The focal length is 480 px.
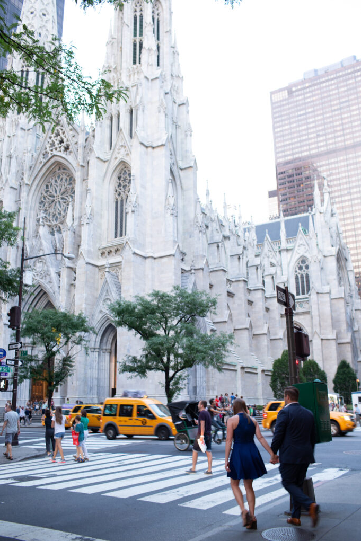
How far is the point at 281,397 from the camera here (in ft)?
126

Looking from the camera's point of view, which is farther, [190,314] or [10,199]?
[10,199]

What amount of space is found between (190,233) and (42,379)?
14253mm

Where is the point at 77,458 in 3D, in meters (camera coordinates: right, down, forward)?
(-2.71, 4.93, 12.51)

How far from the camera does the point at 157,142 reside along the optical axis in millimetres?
32786

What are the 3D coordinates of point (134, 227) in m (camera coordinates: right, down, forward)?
(-2.87, -2.74, 30.11)

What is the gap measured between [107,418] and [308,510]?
51.0ft

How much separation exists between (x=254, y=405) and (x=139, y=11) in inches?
1243

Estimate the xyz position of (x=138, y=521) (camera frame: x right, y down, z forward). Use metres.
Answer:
(-0.54, 3.23, 6.15)

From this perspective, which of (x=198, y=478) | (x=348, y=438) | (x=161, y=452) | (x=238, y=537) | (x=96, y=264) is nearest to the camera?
(x=238, y=537)

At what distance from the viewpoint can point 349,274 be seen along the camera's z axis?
61313 millimetres

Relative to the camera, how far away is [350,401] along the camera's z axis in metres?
46.2

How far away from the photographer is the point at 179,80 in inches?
1533

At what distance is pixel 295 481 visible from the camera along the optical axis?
547 cm

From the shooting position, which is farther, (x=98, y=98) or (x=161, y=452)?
(x=161, y=452)

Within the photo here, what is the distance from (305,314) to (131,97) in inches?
1119

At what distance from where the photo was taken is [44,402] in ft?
110

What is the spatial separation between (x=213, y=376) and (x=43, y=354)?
11620mm

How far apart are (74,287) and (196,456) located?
24.8 m

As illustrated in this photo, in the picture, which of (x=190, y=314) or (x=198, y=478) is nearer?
(x=198, y=478)

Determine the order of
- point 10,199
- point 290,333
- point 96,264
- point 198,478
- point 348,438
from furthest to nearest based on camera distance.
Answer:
point 10,199, point 96,264, point 348,438, point 198,478, point 290,333

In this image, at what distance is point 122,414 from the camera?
766 inches

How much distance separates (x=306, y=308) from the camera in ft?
165
